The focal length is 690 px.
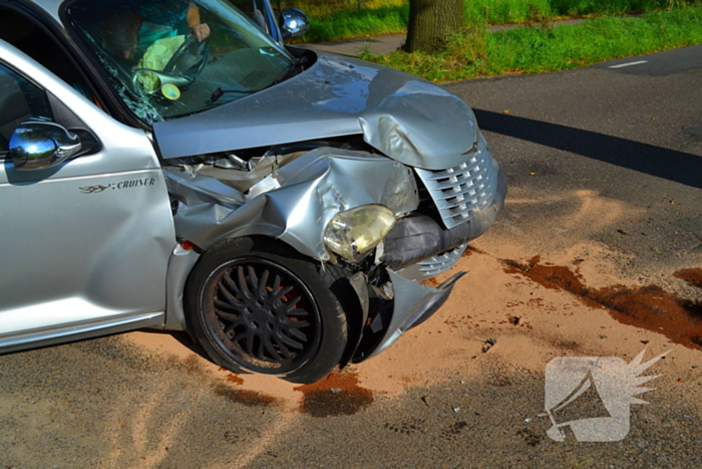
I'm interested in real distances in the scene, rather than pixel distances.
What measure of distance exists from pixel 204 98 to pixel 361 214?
3.96ft

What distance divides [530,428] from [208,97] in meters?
2.43

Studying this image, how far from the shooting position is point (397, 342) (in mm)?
4031

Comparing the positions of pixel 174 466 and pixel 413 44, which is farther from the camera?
pixel 413 44

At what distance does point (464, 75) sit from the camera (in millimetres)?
10344

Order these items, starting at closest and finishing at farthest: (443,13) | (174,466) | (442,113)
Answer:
1. (174,466)
2. (442,113)
3. (443,13)

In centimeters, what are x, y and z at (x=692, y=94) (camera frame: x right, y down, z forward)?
(453, -185, 915)

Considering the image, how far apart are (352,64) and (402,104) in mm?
895

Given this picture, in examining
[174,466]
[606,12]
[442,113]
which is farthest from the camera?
[606,12]

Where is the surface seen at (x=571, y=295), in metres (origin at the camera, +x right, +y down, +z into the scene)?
(1.40, 0.39, 4.38)

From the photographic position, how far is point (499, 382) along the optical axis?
3600 millimetres

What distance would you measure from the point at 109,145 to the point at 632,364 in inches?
115

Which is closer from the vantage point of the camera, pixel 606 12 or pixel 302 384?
pixel 302 384

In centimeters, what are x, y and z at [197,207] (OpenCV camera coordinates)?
(-75, -13, 335)

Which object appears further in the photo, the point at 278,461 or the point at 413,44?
the point at 413,44

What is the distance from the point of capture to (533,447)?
3123 millimetres

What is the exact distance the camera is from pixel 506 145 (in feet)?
24.2

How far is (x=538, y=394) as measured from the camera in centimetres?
348

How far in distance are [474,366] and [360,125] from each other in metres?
1.44

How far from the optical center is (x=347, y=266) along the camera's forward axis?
132 inches

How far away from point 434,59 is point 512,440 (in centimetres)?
821

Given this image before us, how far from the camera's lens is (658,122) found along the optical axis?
26.1ft

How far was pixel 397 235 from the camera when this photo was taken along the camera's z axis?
11.6ft
